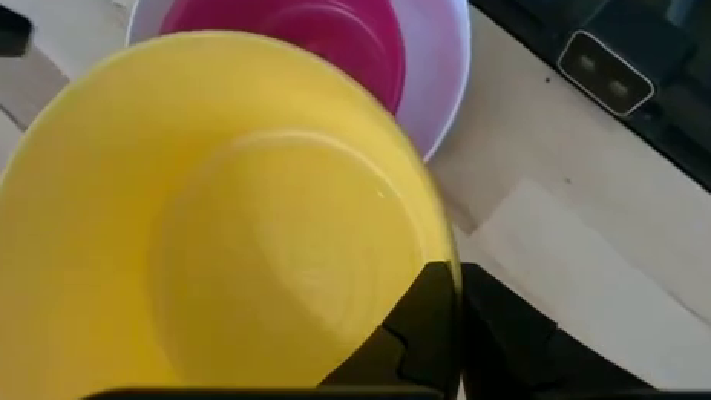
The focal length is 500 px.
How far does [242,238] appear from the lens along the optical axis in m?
0.151

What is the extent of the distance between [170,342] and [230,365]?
2.1 cm

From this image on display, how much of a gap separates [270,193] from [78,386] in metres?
0.073

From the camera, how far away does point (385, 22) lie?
0.239 meters

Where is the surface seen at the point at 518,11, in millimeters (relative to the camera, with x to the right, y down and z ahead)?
(88, -101, 259)

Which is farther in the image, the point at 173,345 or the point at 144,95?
the point at 173,345

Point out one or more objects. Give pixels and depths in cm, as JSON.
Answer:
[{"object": "yellow bowl", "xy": [209, 249], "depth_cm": 15.4}]

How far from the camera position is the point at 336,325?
143 millimetres

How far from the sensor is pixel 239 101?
0.449 feet

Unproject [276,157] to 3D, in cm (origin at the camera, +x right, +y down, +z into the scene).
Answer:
(-2.2, -1.2, 14.7)

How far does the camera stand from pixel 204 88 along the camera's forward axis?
0.435 feet

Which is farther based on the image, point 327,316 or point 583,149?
point 583,149

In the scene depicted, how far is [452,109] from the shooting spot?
203 millimetres

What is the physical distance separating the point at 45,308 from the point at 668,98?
245 mm

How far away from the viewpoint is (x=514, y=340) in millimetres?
68

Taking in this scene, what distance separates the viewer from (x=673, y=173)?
0.233 metres

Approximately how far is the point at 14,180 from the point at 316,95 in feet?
0.255

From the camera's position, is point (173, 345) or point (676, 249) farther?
point (676, 249)
